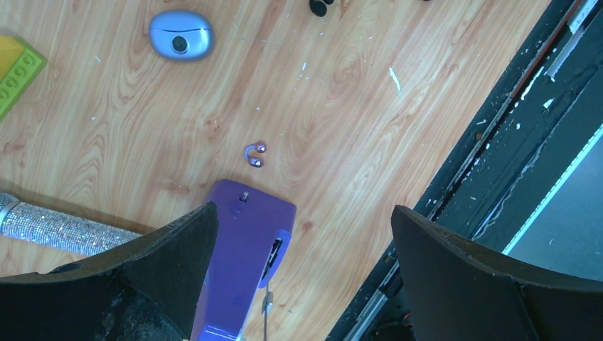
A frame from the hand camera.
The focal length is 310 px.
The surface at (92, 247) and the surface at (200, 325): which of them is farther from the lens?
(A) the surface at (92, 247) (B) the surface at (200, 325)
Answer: (A) the surface at (92, 247)
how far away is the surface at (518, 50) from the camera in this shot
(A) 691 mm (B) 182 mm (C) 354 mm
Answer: (C) 354 mm
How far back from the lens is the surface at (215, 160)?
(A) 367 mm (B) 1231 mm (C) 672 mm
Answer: (A) 367 mm
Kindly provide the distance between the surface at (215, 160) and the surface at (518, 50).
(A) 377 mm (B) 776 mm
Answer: (A) 377 mm
